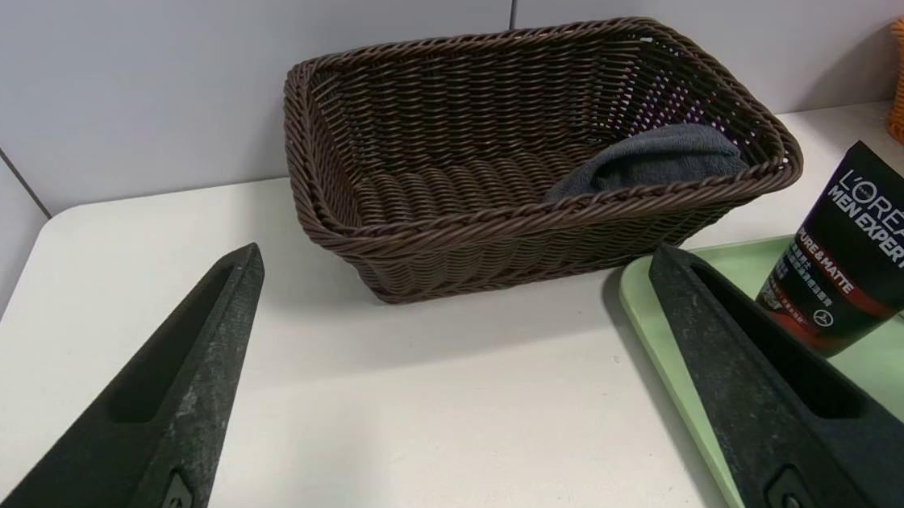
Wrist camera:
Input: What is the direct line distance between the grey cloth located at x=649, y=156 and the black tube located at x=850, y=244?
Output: 11.2 cm
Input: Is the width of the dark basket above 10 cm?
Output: yes
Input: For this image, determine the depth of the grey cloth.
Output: 32.0 cm
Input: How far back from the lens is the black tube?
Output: 25.3 cm
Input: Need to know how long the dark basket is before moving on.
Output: 29.8 cm
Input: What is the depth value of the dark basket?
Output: 27.4 cm
